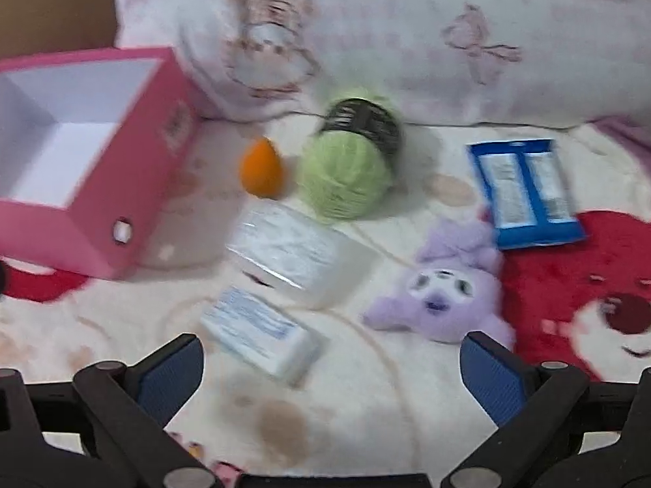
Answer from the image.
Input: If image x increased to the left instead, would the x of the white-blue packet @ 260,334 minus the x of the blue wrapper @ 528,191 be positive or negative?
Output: positive
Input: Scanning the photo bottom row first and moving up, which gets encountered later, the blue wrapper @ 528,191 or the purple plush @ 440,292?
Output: the blue wrapper
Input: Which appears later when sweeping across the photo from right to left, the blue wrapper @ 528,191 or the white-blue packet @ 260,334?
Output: the white-blue packet
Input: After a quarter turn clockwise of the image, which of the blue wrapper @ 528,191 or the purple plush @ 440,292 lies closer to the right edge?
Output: the blue wrapper
